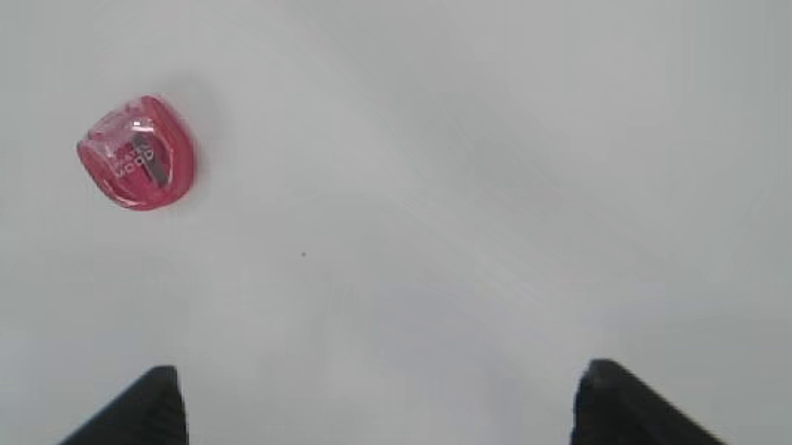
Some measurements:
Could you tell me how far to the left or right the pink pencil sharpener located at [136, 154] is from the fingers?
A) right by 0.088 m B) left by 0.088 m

B) left by 0.088 m

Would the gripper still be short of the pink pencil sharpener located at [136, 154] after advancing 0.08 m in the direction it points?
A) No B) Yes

B) Yes

